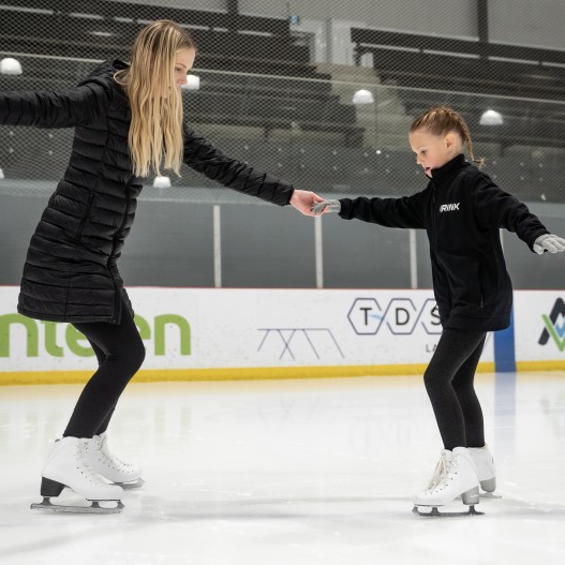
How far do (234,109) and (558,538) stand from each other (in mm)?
7969

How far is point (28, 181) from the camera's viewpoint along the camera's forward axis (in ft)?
26.7

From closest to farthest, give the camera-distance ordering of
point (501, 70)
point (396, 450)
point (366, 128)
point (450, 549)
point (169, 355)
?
point (450, 549), point (396, 450), point (169, 355), point (366, 128), point (501, 70)

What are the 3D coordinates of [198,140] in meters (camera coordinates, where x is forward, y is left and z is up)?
(2.49, 0.24, 0.40)

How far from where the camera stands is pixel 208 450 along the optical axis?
328 centimetres

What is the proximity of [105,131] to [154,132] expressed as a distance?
12cm

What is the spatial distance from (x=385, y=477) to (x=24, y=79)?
23.5 ft

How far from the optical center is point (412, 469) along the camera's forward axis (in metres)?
2.85

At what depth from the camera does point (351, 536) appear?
1.90 m

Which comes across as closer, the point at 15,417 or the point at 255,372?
the point at 15,417

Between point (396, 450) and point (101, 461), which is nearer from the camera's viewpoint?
point (101, 461)

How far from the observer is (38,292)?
208 centimetres

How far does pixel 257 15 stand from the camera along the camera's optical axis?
1104 cm

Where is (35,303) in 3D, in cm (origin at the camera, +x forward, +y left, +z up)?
(209, 59, -5)

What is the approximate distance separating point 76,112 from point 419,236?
25.2 feet

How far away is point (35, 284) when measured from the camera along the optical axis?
2089 millimetres

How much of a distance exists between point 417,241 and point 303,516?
24.8ft

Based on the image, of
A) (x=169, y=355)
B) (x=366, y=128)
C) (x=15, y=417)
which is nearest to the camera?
(x=15, y=417)

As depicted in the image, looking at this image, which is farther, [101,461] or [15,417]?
[15,417]

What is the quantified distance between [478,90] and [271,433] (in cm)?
918

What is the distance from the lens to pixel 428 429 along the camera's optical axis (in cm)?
392

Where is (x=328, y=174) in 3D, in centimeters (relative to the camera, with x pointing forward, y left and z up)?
(940, -49, 116)

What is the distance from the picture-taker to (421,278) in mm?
9393
